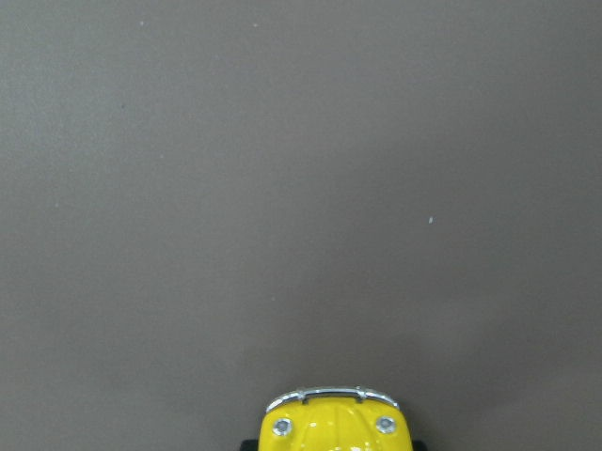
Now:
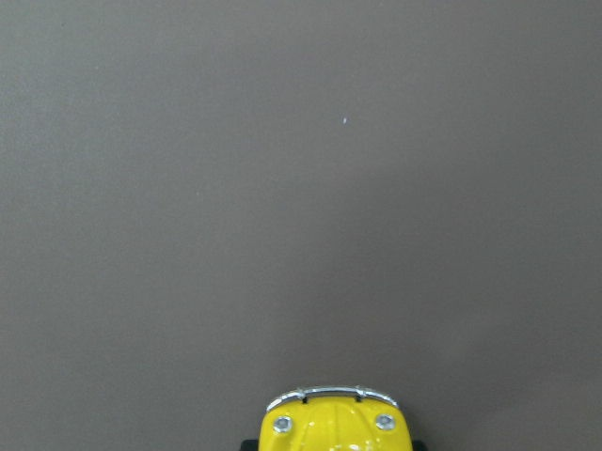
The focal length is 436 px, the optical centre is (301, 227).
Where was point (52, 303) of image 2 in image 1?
[122, 413]
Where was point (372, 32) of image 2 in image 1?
[459, 118]
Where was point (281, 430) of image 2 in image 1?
moved
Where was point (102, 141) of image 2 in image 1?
[169, 238]
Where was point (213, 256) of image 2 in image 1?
[290, 366]
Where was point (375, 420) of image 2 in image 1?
moved
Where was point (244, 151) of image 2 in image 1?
[320, 251]
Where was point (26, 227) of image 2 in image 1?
[92, 331]
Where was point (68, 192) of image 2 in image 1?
[135, 293]
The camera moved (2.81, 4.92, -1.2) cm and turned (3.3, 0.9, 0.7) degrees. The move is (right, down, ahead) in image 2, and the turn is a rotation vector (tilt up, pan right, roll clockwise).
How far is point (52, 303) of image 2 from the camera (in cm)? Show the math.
Match in image 1: (122, 413)
Lens distortion: small
With the camera's turn undone = (122, 413) rotated by (-3.3, -0.9, -0.7) degrees = (111, 447)
Parallax in y = 447 - 303 = 144 px
Pixels from centre = 447 - 227 = 220 px
Depth = (focal length × move down - pixels from centre × move ahead) / parallax = (436 × 4.92 - 220 × (-1.2)) / 144 = (2145.12 - (-264)) / 144 = 2409.12 / 144 = 16.7 cm
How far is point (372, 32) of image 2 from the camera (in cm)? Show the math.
Match in image 1: (459, 118)
Lens distortion: small
With the camera's turn undone = (459, 118) rotated by (-3.3, -0.9, -0.7) degrees = (448, 143)
Parallax in y = 143 - 32 = 111 px
Pixels from centre = 143 - 227 = -84 px
Depth = (focal length × move down - pixels from centre × move ahead) / parallax = (436 × 4.92 - (-84) × (-1.2)) / 111 = (2145.12 - 100.8) / 111 = 2044.32 / 111 = 18.4 cm
